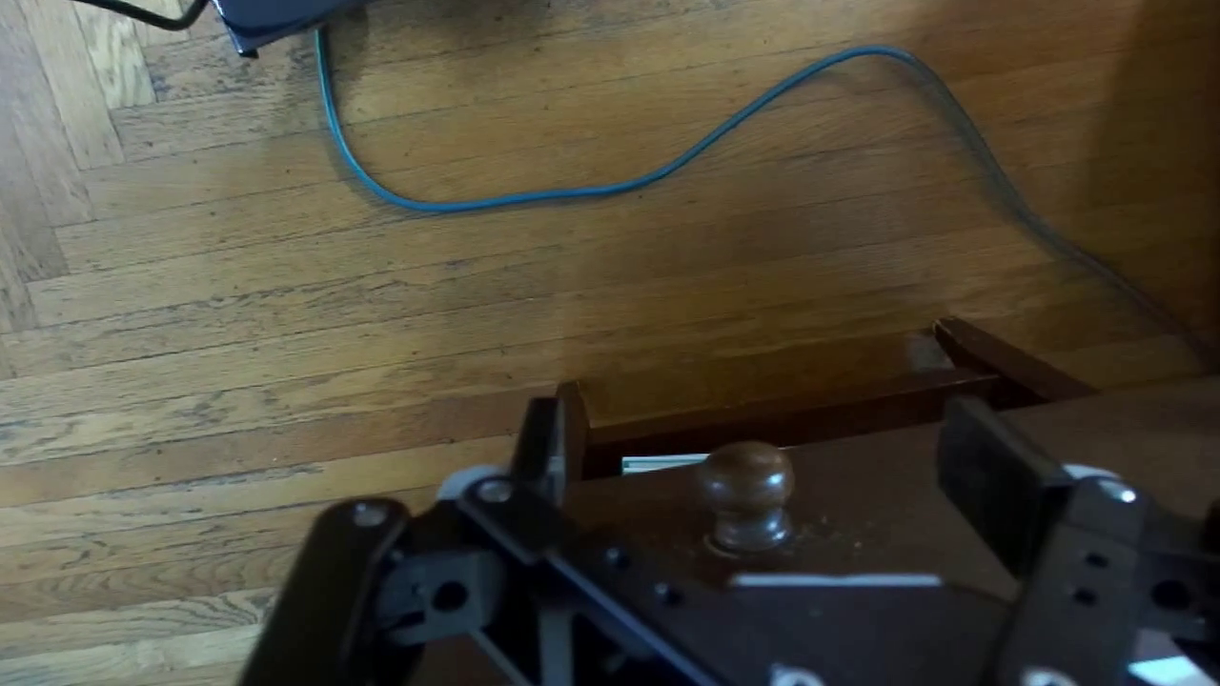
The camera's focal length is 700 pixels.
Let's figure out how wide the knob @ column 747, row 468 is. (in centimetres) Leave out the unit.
2.3
